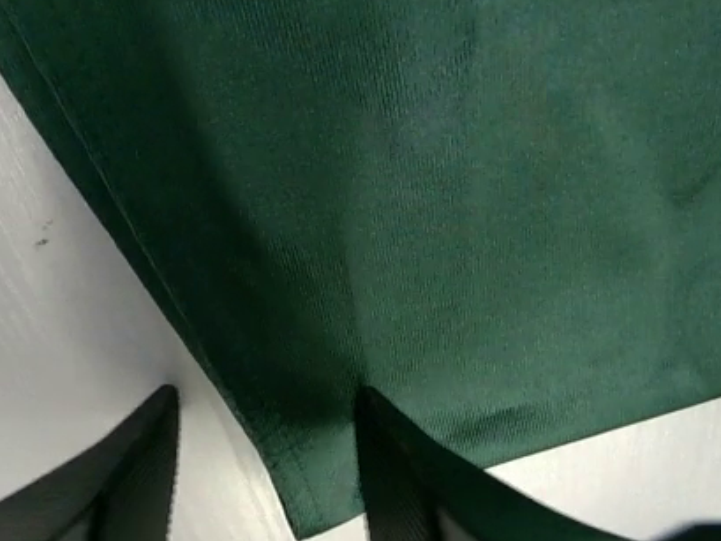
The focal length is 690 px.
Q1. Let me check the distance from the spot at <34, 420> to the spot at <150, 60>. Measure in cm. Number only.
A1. 8.6

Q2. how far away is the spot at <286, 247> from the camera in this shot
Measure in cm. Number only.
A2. 12.6

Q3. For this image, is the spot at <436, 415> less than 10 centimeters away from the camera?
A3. No.

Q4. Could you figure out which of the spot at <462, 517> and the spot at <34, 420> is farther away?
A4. spot at <34, 420>

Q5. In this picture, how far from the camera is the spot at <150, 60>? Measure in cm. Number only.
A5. 10.5

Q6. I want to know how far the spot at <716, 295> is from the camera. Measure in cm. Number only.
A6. 15.5

